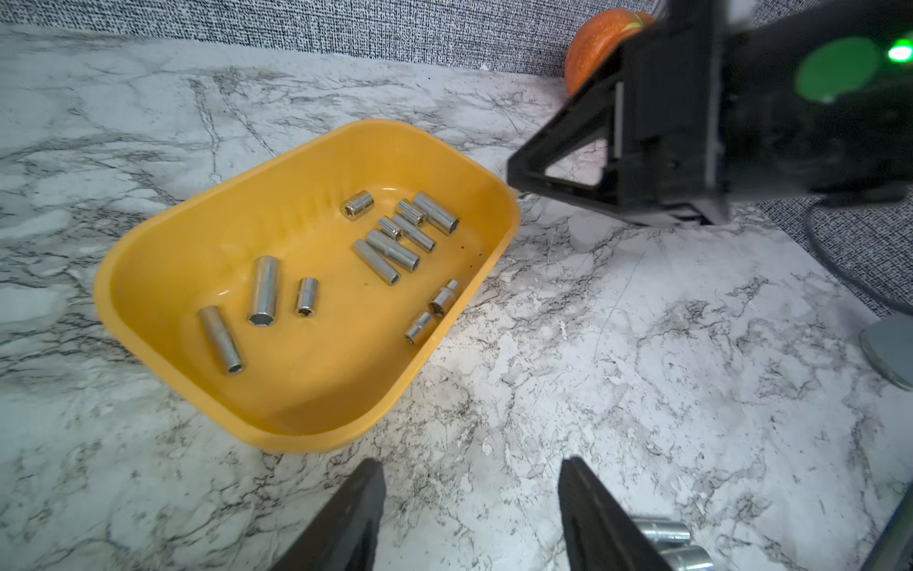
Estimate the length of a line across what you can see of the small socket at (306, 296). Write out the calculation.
True size ≈ 2.6 cm
Opposite edges: (303, 316), (310, 278)
Apparent size = √((310 − 303)² + (316 − 278)²) = 39 px
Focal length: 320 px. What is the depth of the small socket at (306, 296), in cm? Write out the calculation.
Depth = focal length × true size / apparent size = 320 × 2.6 / 39 = 21.3 cm
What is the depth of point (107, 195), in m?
0.236
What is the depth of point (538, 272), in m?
0.307
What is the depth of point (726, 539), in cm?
21.8
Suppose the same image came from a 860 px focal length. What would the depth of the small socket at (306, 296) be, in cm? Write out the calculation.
Depth = focal length × true size / apparent size = 860 × 2.6 / 39 = 57.3 cm
